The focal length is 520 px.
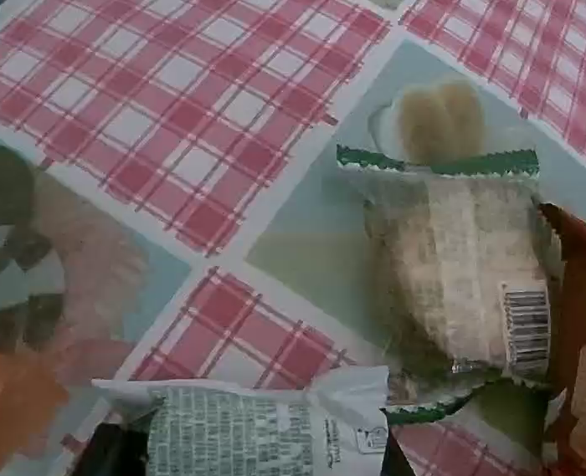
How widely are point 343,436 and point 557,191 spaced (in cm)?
13.4

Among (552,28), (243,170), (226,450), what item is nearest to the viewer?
(226,450)

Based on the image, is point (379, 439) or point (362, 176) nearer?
point (379, 439)

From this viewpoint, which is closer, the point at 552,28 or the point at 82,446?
the point at 82,446

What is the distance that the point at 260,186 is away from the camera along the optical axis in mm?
155

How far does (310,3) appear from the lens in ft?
0.632

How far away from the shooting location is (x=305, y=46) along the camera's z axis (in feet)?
0.597

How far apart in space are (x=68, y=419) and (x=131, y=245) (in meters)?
0.052

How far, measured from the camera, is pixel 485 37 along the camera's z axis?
205 millimetres

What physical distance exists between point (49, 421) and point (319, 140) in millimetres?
117

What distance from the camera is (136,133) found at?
0.156 m

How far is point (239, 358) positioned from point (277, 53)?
0.356 feet

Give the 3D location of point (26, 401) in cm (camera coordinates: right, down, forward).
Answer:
(-7.0, 4.2, 11.8)

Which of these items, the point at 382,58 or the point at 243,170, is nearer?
the point at 243,170

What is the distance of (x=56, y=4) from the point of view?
0.174m

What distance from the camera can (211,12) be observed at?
0.598 feet

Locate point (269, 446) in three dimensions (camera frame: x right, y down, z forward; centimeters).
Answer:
(-0.4, 4.2, 9.8)

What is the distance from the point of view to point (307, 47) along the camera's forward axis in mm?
182

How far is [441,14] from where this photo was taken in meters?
0.205

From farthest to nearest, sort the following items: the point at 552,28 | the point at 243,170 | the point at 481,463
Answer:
the point at 552,28 → the point at 243,170 → the point at 481,463

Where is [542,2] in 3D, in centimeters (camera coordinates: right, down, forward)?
(13.0, -12.3, 22.4)

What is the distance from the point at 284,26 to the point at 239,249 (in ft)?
0.307

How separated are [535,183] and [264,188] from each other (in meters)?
0.085
